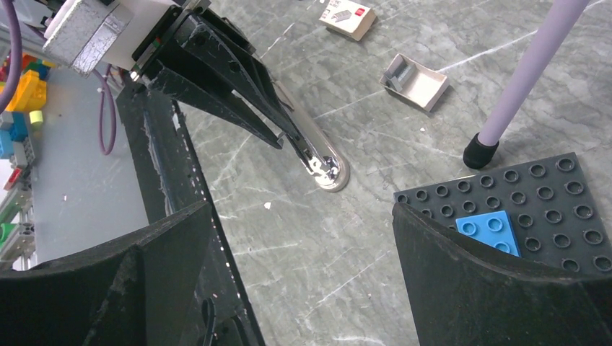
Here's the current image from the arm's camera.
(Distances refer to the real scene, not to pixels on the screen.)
Input: How far do you reckon the point at (x=124, y=81) is from the point at (x=548, y=70)?
Output: 24.7 in
Input: In terms of distance from the camera, does the point at (x=53, y=272) exceed the point at (x=89, y=28)? Write 1 for yes and 0 for no.
Output: 0
Input: In three-dimensional space, how far apart are the point at (x=393, y=77) and the point at (x=89, y=28)?
Output: 8.9 in
Input: Can you tell me which is farther away, the point at (x=124, y=81) or the point at (x=548, y=70)?
Output: the point at (x=124, y=81)
Input: Which one's nearer, the point at (x=393, y=77) or the point at (x=416, y=314)?
Output: the point at (x=416, y=314)
